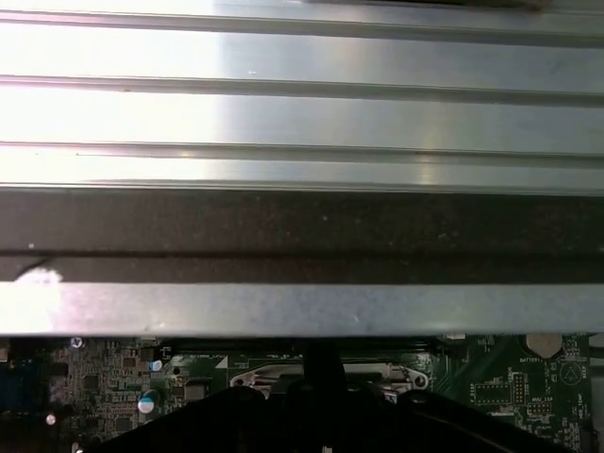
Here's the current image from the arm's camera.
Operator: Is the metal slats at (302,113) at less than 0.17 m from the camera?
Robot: Nope
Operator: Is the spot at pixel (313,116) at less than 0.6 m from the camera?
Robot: Yep
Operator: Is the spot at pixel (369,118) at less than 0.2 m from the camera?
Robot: Nope
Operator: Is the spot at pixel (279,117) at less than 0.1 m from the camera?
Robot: Nope
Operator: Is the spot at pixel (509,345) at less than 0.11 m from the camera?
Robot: Nope
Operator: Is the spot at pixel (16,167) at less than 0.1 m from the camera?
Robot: Nope
